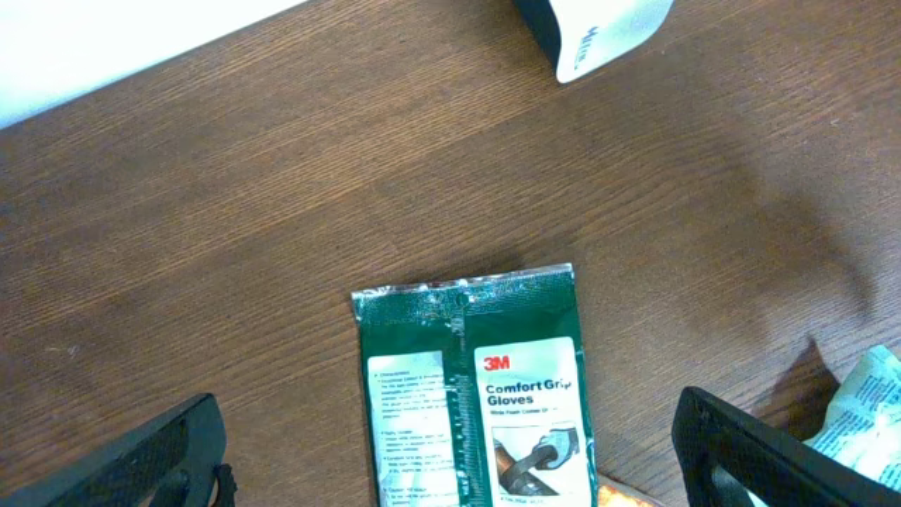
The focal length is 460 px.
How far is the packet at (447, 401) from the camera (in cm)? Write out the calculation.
Physical size ≈ 13.4 cm
Edge pixels: (367, 411), (584, 384)
Apparent size = √((584 - 367)² + (411 - 384)²) = 219 px
Distance from the camera = focal length · physical size / apparent size = 460 · 13.4 / 219 = 28.1 cm
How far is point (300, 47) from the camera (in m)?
0.34
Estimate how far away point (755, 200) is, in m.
0.32
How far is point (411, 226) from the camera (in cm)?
31.7
